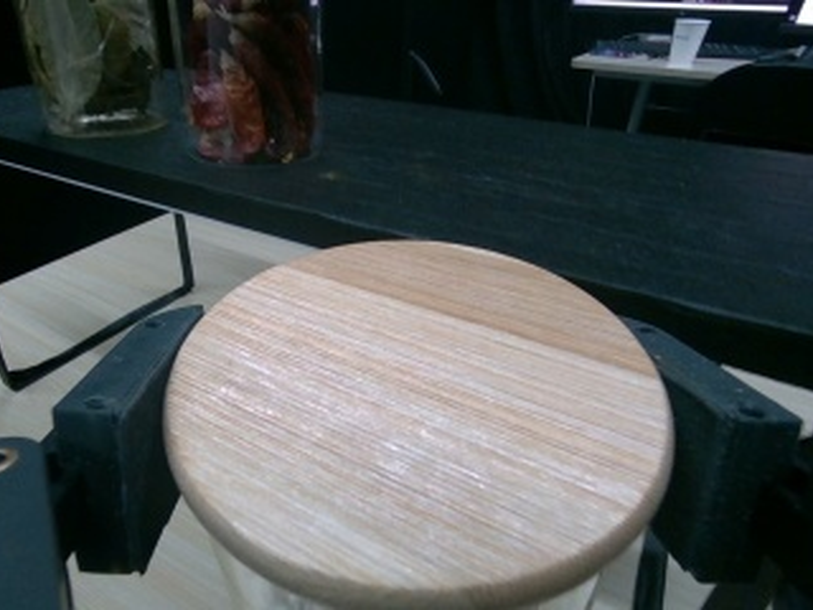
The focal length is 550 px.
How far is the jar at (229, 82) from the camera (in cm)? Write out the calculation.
Physical span ~ 5.9 cm
Opposite edges: (181, 82), (318, 82)
Span in pixels = 318 - 181 = 137 px
Distance = focal length * physical span / span in pixels = 550 * 5.9 / 137 = 23.7 cm
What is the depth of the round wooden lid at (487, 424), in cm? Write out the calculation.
Physical span ~ 5.4 cm
Opposite edges: (166, 424), (669, 424)
Span in pixels = 669 - 166 = 503 px
Distance = focal length * physical span / span in pixels = 550 * 5.4 / 503 = 5.9 cm
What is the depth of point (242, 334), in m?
0.073
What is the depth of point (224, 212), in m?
0.222
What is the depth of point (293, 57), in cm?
22.8
